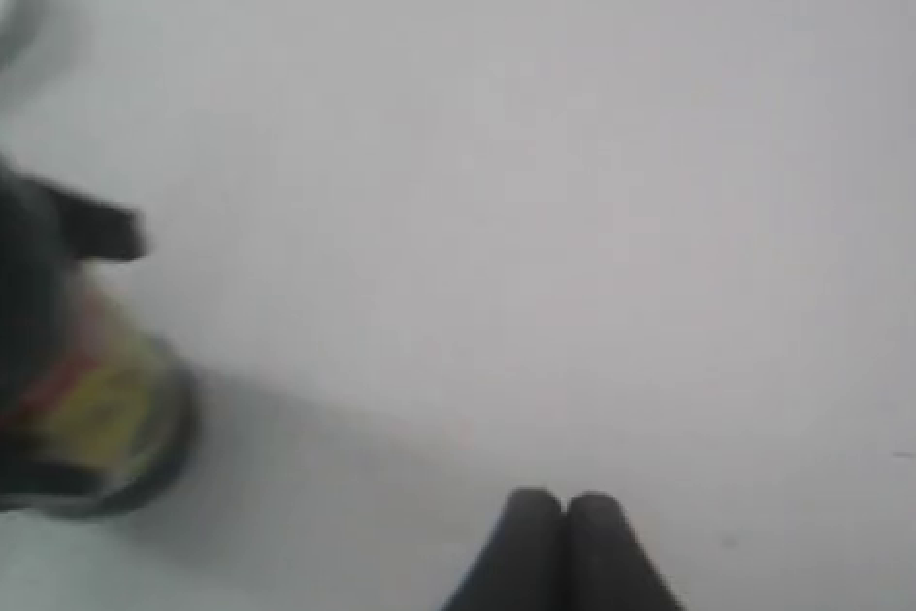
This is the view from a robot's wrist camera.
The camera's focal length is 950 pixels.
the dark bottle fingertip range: 15.0 cm
